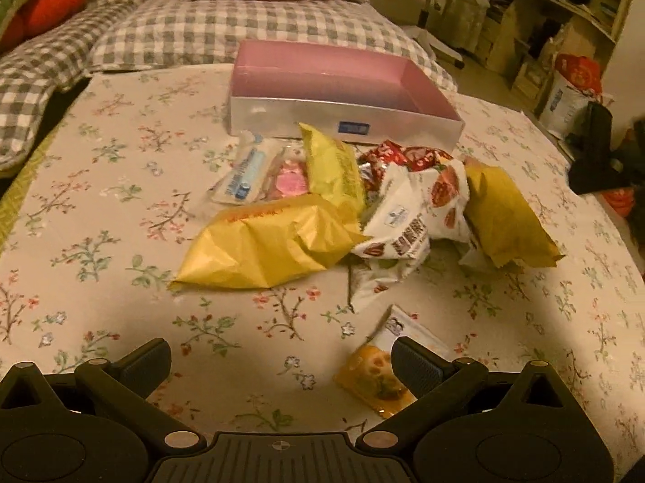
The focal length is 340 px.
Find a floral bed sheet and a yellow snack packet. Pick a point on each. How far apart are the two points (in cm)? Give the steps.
Floral bed sheet: pixel (103, 231), depth ≈ 23.4 cm
Yellow snack packet: pixel (270, 243), depth ≈ 18.1 cm
Gap across the image ≈ 13.1 cm
Depth gap = 23.4 - 18.1 = 5.3 cm
Distance = √(gap across the image² + depth gap²) = √(13.1² + 5.3²) = 14.1 cm
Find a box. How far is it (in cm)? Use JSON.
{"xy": [358, 96], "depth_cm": 39.8}
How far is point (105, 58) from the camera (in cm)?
36.2
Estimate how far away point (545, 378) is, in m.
0.069
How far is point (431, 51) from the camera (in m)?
1.372
